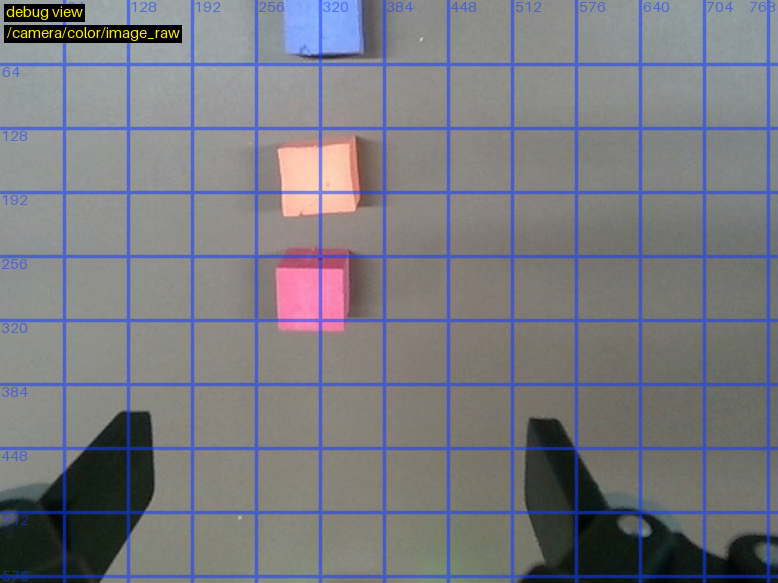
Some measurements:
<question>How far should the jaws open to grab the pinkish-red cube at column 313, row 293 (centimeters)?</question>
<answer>7 cm.</answer>
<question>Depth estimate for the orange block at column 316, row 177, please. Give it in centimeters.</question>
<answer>54 cm.</answer>
